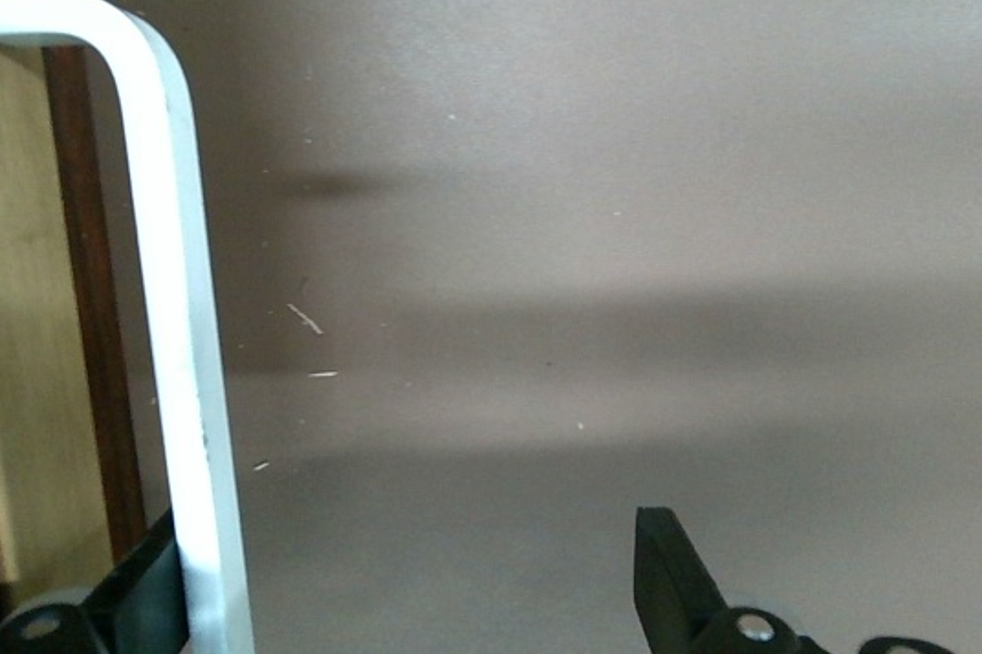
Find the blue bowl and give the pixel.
There isn't a blue bowl in this view.

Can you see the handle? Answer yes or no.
yes

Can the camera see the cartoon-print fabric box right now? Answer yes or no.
no

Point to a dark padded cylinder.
I'd need a view that shows the dark padded cylinder, and this one doesn't.

